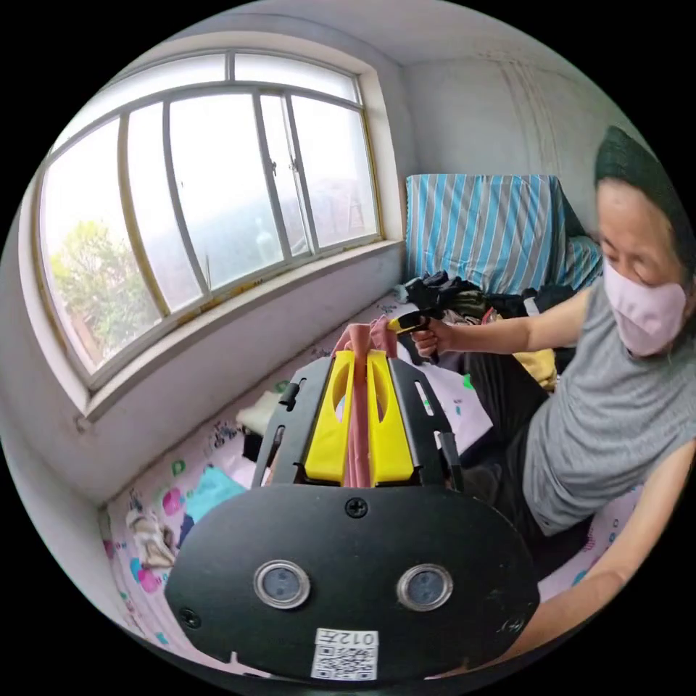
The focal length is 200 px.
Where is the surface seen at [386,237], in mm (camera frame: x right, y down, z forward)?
(409, -1333, 2082)

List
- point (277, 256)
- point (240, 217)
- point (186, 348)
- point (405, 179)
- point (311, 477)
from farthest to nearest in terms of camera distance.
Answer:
point (405, 179)
point (277, 256)
point (240, 217)
point (186, 348)
point (311, 477)

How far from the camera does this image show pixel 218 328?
0.95 metres

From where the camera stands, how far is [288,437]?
0.07 meters

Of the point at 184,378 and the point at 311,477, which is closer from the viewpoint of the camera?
the point at 311,477

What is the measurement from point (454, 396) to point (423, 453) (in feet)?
3.42

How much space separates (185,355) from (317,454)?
3.771 ft

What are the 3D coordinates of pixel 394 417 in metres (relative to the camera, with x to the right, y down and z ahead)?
(0.018, 0.026, 0.082)

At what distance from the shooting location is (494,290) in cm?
148.5

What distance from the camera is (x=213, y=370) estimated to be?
1005 mm

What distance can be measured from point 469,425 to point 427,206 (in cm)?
184.7

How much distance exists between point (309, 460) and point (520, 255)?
1942mm

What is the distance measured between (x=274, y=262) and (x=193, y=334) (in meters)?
0.77

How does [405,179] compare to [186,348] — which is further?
[405,179]

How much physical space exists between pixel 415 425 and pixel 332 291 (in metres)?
1.52

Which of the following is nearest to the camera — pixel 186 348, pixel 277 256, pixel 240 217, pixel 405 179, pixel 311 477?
pixel 311 477

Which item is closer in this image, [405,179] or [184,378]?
[184,378]

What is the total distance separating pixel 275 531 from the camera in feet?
0.13

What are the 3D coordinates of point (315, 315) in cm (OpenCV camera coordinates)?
(-25.4, -29.3, 145.9)

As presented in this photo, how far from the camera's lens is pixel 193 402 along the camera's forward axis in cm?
95.7

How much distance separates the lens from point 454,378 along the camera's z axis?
1.06m

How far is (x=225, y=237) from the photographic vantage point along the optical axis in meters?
1.03

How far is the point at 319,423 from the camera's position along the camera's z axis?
7.9cm
